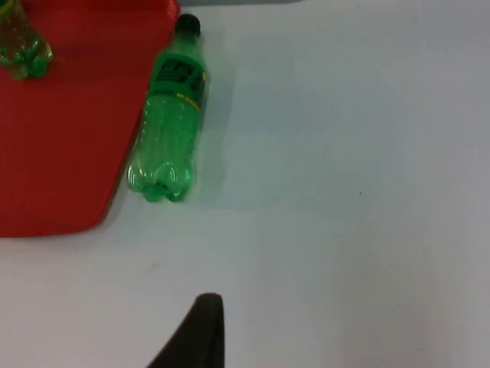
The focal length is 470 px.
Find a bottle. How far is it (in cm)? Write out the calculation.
Location: (161, 170)
Edge pixels: (145, 103), (200, 114)
Size in pixels = √((200 - 145)² + (114 - 103)²) = 56 px
Actual size ≈ 5.8 cm
Distance from the camera = focal length · actual size / size in pixels = 470 · 5.8 / 56 = 48.7 cm
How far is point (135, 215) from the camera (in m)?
0.481
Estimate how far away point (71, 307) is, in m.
0.441
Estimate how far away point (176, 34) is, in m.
0.546
